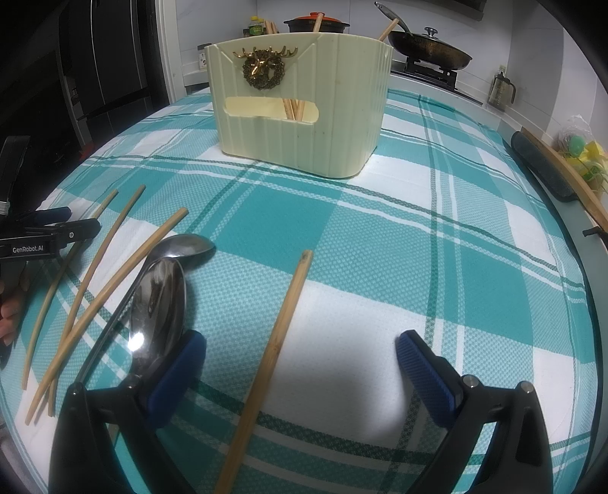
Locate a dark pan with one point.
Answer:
[429, 49]

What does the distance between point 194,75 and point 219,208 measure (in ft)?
2.580

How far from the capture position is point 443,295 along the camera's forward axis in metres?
0.124

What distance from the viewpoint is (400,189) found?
0.186m

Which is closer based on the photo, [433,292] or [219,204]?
[433,292]

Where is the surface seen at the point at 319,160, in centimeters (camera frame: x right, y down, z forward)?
(1.6, -8.5, 18.1)

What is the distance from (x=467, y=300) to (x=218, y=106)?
0.262m

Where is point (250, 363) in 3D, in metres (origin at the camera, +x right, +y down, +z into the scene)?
(-0.024, 0.048, 0.104)

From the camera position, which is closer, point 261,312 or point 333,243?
point 261,312

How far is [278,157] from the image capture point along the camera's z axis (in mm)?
197

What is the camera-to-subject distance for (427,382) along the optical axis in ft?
0.238

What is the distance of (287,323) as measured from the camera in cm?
11.5

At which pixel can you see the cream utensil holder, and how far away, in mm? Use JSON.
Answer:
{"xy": [300, 102], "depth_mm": 154}

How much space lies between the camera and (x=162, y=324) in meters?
0.094

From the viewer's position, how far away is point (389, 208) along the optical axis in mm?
170

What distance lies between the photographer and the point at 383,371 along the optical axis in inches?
3.95

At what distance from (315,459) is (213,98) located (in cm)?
28.1

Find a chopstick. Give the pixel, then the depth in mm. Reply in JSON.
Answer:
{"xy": [274, 349], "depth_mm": 107}

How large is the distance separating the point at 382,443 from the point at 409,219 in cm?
15.1

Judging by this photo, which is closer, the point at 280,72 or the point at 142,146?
the point at 280,72
